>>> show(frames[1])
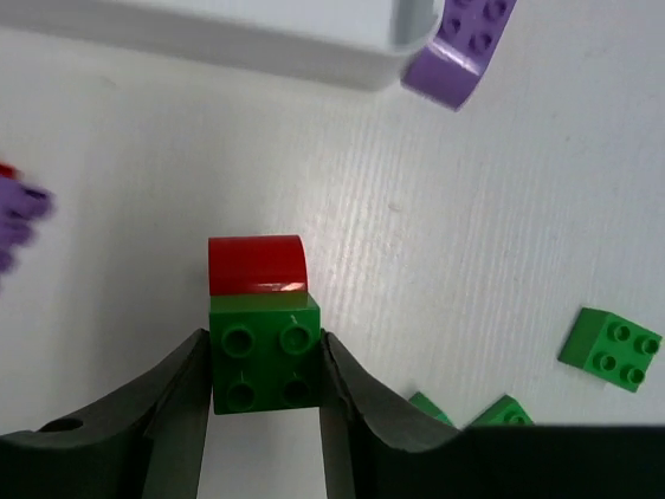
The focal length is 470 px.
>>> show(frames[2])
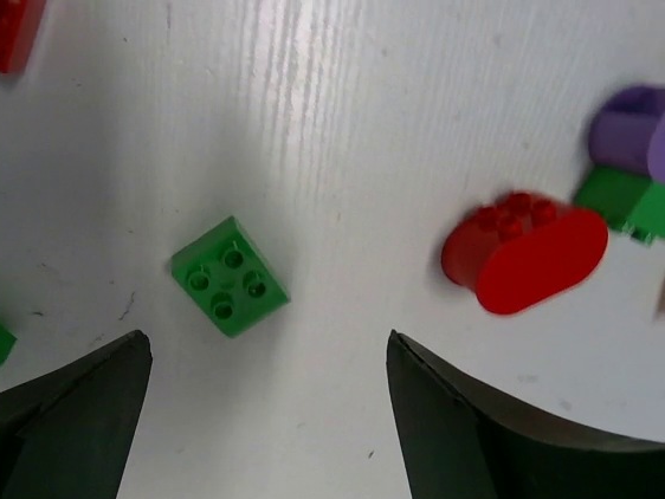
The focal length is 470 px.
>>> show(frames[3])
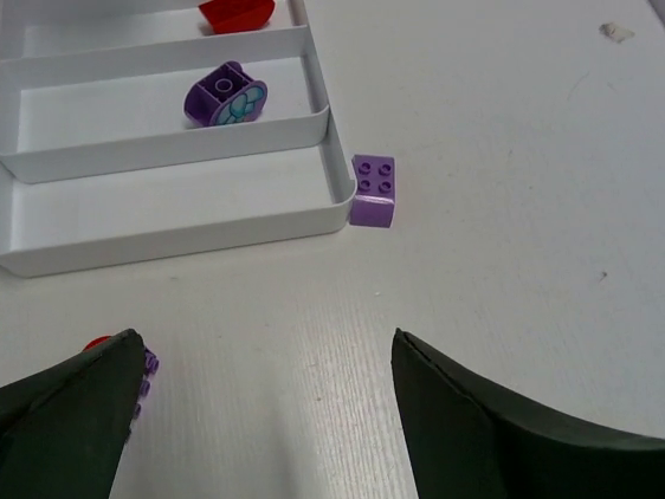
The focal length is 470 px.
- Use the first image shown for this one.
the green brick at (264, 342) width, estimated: 3.1 cm
